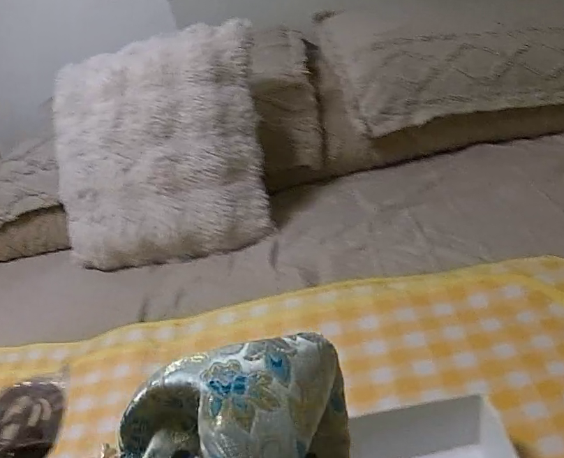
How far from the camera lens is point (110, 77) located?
78.0 centimetres

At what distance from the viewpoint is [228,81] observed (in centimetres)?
75.8

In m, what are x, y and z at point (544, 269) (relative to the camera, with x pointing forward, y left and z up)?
(0.510, -0.283, -0.032)

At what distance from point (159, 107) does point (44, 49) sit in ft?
2.04

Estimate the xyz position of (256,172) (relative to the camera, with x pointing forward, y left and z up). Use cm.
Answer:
(76.7, 3.7, 8.4)

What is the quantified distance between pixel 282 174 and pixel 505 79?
431mm

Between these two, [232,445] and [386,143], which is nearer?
[232,445]

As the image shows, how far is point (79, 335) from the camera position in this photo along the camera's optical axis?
644mm

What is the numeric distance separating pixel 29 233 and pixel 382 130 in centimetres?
66.5

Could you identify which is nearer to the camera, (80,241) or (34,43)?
(80,241)

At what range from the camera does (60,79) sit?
84.0 cm

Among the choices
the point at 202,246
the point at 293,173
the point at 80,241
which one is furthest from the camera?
the point at 293,173

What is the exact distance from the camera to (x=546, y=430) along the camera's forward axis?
1.099 feet

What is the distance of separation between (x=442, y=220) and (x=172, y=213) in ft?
1.23

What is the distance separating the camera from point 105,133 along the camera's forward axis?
0.77 metres

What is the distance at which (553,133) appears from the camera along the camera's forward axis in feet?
2.78

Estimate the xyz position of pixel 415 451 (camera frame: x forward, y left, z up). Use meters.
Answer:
(0.341, -0.099, -0.156)

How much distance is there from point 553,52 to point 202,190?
2.227 feet

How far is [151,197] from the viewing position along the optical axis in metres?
0.75

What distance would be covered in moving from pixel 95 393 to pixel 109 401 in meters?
0.03

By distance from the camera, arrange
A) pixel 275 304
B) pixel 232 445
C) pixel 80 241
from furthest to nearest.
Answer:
pixel 80 241 → pixel 275 304 → pixel 232 445

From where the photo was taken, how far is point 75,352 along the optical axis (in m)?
0.60

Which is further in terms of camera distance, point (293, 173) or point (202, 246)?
point (293, 173)
